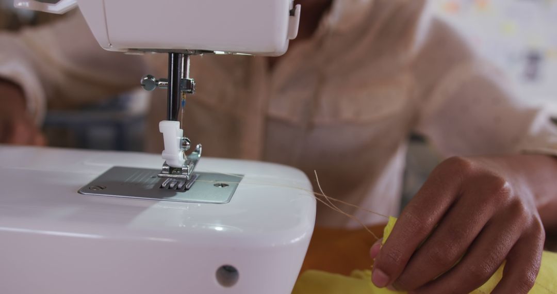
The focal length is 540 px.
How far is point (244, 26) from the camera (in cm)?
27.3
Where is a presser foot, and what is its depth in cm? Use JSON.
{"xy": [181, 173], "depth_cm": 30.5}
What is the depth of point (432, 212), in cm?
26.9
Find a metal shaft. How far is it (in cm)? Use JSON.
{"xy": [174, 84], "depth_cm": 29.3}
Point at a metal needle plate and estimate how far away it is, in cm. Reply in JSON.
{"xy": [154, 183], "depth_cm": 30.1}
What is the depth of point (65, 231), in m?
0.243
